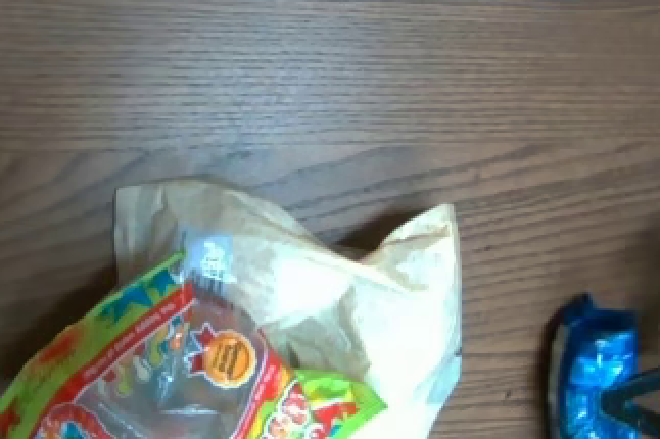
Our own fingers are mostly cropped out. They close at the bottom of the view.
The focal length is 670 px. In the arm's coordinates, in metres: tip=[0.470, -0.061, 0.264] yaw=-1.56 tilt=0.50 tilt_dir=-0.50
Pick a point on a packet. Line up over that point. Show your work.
Packet: at (160, 395)
Where the gripper would land: (177, 259)
Offset right in the image ≈ -0.008 m
Offset up in the image ≈ -0.060 m
Image right, in the arm's axes = (cos(yaw), sin(yaw)) = (cos(-1.56), sin(-1.56)) = (0.011, -1.000)
Image up, in the arm's axes = (-sin(yaw), cos(yaw)) = (1.000, 0.011)
Move = offset right × image right + offset up × image up = -0.008 × (0.011, -1.000) + (-0.060) × (1.000, 0.011) = (-0.060, 0.007) m
Target = tip + move = (0.470, -0.061) + (-0.060, 0.007) = (0.410, -0.054) m
Distance to move = √((-0.060)² + 0.007²) = 0.060 m
Lined up to begin with (within 0.02 m)? 0.060 ≥ 0.02, so no
